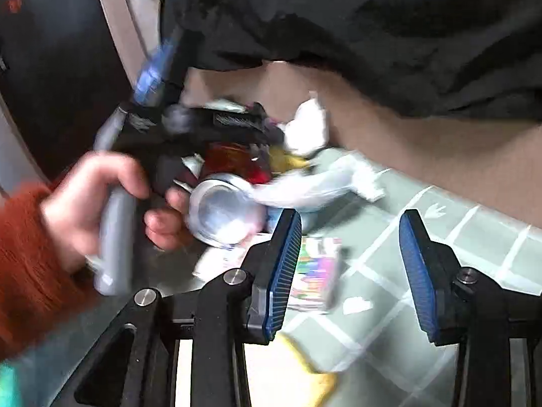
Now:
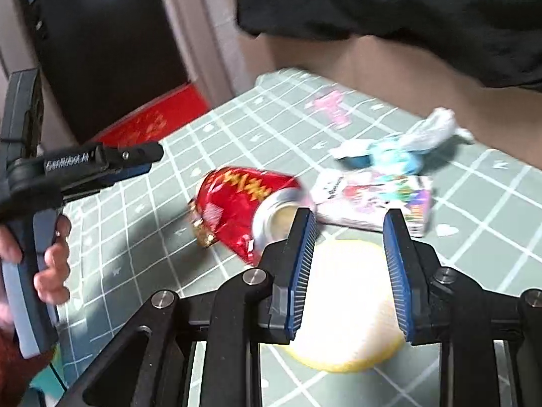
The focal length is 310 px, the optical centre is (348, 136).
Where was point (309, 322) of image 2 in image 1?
hidden
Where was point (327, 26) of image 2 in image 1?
[238, 54]
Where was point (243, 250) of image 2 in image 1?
hidden
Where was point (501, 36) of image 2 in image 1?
[408, 49]
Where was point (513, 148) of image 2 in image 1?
[454, 187]
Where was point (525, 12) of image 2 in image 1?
[437, 10]
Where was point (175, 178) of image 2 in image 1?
hidden
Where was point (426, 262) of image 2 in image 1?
on the gripper
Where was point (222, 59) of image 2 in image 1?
hidden
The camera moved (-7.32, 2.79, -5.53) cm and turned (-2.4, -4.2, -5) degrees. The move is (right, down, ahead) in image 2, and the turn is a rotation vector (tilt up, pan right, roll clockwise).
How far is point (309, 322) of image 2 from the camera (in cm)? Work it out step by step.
Match in image 1: hidden, so can't triangulate
Estimated depth: about 20.2 cm
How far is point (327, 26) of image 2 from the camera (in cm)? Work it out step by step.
Match in image 1: (238, 54)
Lens distortion: too large to triangulate
Estimated depth: about 42.6 cm
